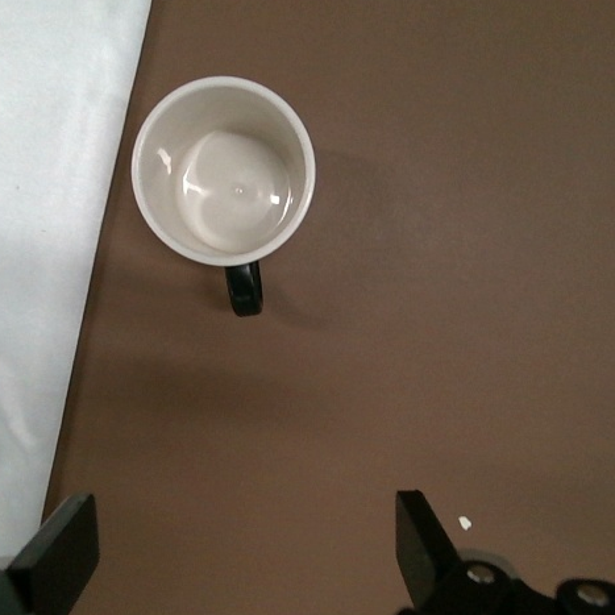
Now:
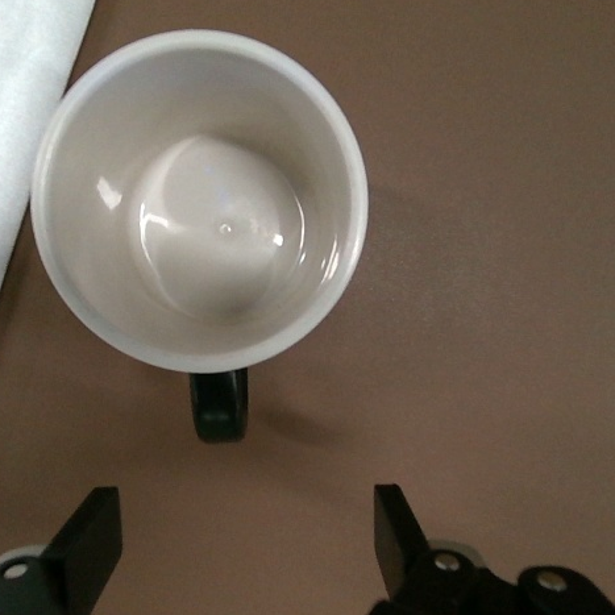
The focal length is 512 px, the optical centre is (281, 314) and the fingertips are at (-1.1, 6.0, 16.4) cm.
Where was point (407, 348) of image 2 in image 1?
[366, 259]
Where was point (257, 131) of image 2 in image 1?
[253, 126]
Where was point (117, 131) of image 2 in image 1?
[170, 134]
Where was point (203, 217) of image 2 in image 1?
[223, 184]
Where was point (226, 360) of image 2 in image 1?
[244, 255]
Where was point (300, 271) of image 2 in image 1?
[289, 213]
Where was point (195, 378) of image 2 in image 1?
[228, 272]
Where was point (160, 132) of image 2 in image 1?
[193, 131]
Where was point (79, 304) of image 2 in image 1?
[156, 226]
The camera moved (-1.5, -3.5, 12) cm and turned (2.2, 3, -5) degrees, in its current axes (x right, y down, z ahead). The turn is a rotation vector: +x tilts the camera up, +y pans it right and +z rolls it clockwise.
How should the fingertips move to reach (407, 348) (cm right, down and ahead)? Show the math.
In image 1: (366, 259)
Lens distortion: small
Corrected for the turn = (366, 259) rotated by (-2.2, -3, 5) degrees = (342, 285)
Shift in x = 342 - 407 = -65 px
Pixels from centre = 342 - 281 = 61 px
Depth = (focal length * move right - pixels from centre * move ahead) / shift = (512 * (-1.5) - 61 * 12) / (-65) = (-768 - 732) / (-65) = -1500 / (-65) = 23.1 cm
Right of the camera = (x - centre x) * depth / focal length = (407 - 281) * 23.1 / 512 = 5.7 cm
Down from the camera = (y - centre y) * depth / focal length = (348 - 314) * 23.1 / 512 = 1.5 cm
From the fingertips = (right, down, depth) - fingertips = (5.7, 1.5, 23.1) - (-1.1, 6.0, 16.4) = (6.8, -4.5, 6.7) cm
Is that point where the fingertips would close? no
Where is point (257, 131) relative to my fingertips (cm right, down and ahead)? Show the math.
In image 1: (253, 126)
Lens distortion: small
Corrected for the turn = (253, 126) rotated by (-2.2, -3, 5) degrees = (242, 145)
Shift in x = 242 - 257 = -15 px
Pixels from centre = 242 - 281 = -39 px
Depth = (focal length * move right - pixels from centre * move ahead) / shift = (512 * (-1.5) - (-39) * 12) / (-15) = (-768 - (-468)) / (-15) = -300 / (-15) = 20.0 cm
Right of the camera = (x - centre x) * depth / focal length = (257 - 281) * 20.0 / 512 = -0.9 cm
Down from the camera = (y - centre y) * depth / focal length = (131 - 314) * 20.0 / 512 = -7.1 cm
From the fingertips = (right, down, depth) - fingertips = (-0.9, -7.1, 20.0) - (-1.1, 6.0, 16.4) = (0.2, -13.1, 3.6) cm
Is that point where the fingertips would close? no
